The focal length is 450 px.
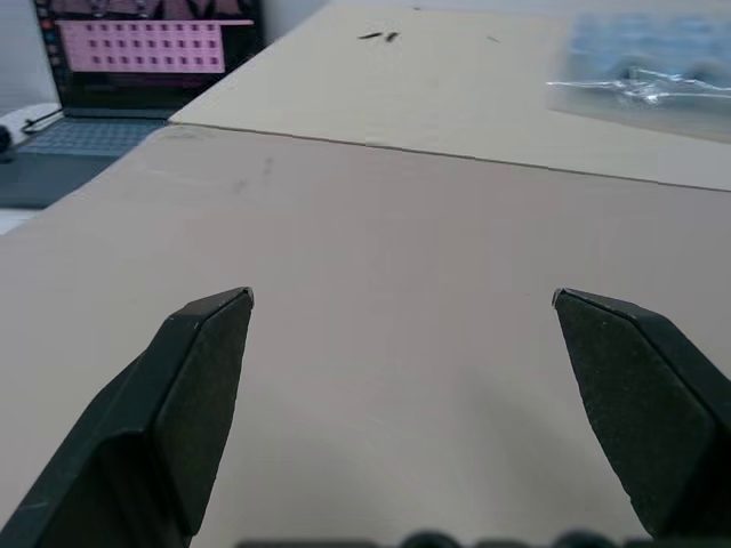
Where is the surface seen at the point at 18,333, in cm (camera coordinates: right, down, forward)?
(-12.8, 2.2, 16.6)

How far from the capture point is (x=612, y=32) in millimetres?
388

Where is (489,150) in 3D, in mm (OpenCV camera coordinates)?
(79, -79, 285)

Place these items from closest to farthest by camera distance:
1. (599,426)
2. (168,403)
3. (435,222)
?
(168,403)
(599,426)
(435,222)

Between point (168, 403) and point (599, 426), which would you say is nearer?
point (168, 403)

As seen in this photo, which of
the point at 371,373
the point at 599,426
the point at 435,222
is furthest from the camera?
the point at 435,222

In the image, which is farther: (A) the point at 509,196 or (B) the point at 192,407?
(A) the point at 509,196

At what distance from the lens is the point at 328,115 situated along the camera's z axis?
0.32m

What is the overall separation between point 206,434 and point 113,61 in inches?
30.29

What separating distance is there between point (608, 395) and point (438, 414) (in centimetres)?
6.3

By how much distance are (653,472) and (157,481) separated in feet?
0.24

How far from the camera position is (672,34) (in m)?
0.39

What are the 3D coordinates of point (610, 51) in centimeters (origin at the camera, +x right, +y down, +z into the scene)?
(19.0, -17.3, 34.5)

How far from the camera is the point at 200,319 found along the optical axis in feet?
0.25

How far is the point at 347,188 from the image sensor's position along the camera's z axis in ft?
0.82

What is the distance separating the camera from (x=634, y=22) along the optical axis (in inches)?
16.46

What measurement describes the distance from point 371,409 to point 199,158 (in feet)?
0.67

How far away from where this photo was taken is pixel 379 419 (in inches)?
5.34

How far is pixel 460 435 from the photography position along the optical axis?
13.1 centimetres

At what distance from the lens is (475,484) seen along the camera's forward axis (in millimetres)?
118

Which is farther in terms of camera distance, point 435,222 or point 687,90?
point 687,90

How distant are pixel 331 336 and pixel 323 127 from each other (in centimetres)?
19.0

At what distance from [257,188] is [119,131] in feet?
1.72
